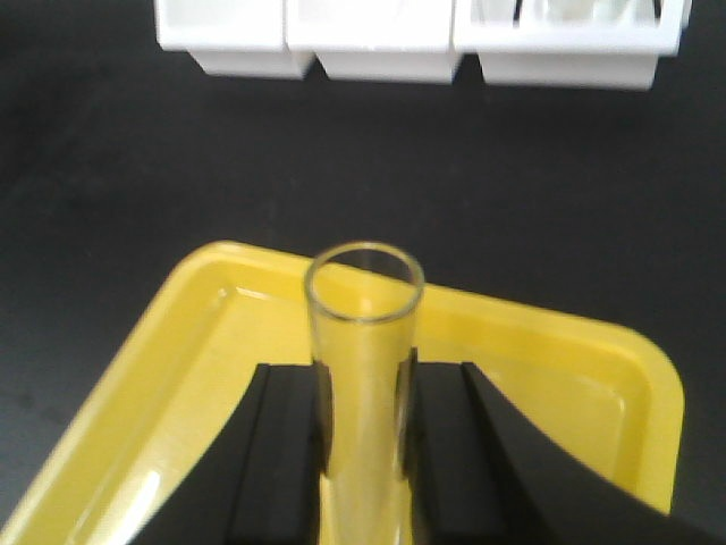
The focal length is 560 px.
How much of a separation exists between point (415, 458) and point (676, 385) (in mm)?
230

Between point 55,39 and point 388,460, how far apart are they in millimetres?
883

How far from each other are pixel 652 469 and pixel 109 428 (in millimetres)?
316

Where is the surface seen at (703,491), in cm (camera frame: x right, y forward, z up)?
(16.3, 27.1, -11.3)

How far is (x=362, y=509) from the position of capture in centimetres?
10.9

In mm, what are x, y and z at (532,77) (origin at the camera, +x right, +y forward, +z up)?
(138, 459, 143)

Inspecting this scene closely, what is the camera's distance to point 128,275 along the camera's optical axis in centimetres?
47.4

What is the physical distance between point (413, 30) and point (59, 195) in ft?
1.26

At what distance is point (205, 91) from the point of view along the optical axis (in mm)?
606

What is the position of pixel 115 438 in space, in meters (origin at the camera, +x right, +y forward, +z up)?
(-0.161, 0.369, -0.120)

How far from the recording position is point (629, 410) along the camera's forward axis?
294 millimetres

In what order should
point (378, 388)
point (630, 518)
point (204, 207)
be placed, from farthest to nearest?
point (204, 207)
point (378, 388)
point (630, 518)

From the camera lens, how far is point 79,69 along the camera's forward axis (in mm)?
719

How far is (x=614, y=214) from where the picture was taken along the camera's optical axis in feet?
1.22

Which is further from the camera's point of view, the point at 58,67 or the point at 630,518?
the point at 58,67

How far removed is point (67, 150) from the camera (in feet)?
2.02

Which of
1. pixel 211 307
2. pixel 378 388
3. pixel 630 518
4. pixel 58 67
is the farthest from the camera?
pixel 58 67

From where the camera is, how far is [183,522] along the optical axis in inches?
2.72

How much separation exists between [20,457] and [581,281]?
0.40 metres

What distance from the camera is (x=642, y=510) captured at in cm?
6.7

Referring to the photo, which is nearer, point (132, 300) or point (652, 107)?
point (652, 107)

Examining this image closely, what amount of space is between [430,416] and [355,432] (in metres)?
0.01

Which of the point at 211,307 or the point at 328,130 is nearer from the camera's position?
the point at 211,307
